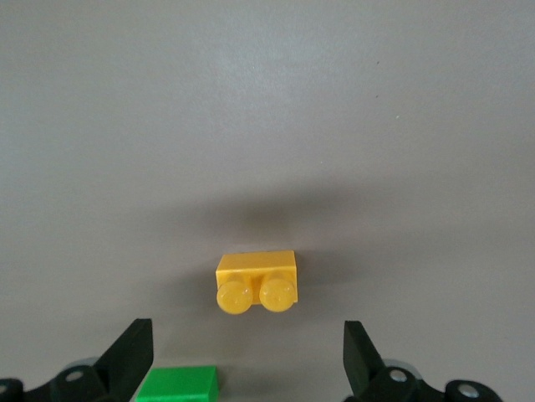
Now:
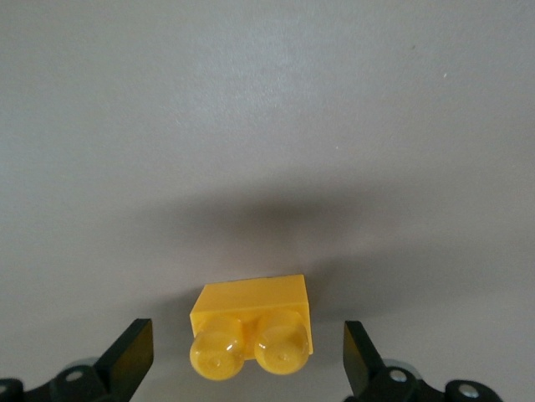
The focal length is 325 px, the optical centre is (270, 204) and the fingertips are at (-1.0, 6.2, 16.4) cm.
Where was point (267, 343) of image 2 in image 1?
[267, 291]
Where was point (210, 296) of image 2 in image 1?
[227, 261]
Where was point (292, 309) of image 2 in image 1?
[285, 271]
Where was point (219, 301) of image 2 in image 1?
[234, 264]
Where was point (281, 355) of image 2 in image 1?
[276, 298]
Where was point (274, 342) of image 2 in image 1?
[272, 289]
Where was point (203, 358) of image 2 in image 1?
[226, 298]
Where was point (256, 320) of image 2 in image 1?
[260, 277]
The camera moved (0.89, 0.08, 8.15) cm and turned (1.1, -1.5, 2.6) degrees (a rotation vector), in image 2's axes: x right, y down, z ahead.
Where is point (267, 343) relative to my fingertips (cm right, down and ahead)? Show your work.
In image 1: (267, 291)
Lens distortion: small
Without the rotation = (267, 291) rotated by (-1.1, 1.5, -2.6) degrees = (280, 298)
Shift in y = 298 - 343 = -45 px
Pixels from centre = 298 - 204 = 94 px
Depth = (focal length * move down - pixels from centre * move ahead) / shift = (325 * 0.08 - 94 * 8.15) / (-45) = (26 - 766.1) / (-45) = -740.1 / (-45) = 16.4 cm
Right of the camera = (x - centre x) * depth / focal length = (267 - 270) * 16.4 / 325 = -0.2 cm
Down from the camera = (y - centre y) * depth / focal length = (343 - 204) * 16.4 / 325 = 7.0 cm
Offset = (right, down, depth) - fingertips = (-0.2, 7.0, 16.4) - (-1.0, 6.2, 16.4) = (0.8, 0.8, 0.0) cm
Is that point where the fingertips would close? yes
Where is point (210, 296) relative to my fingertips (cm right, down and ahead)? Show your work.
In image 1: (227, 261)
Lens distortion: small
Without the rotation = (227, 261) rotated by (-1.1, 1.5, -2.6) degrees = (238, 269)
Shift in x = 238 - 210 = 28 px
Pixels from centre = 238 - 270 = -32 px
Depth = (focal length * move right - pixels from centre * move ahead) / shift = (325 * 0.89 - (-32) * 8.15) / 28 = (289.25 - (-260.8)) / 28 = 550.05 / 28 = 19.6 cm
Right of the camera = (x - centre x) * depth / focal length = (210 - 270) * 19.6 / 325 = -3.6 cm
Down from the camera = (y - centre y) * depth / focal length = (296 - 204) * 19.6 / 325 = 5.5 cm
Offset = (right, down, depth) - fingertips = (-3.6, 5.5, 19.6) - (-1.0, 6.2, 16.4) = (-2.6, -0.7, 3.2) cm
Is that point where the fingertips would close? no
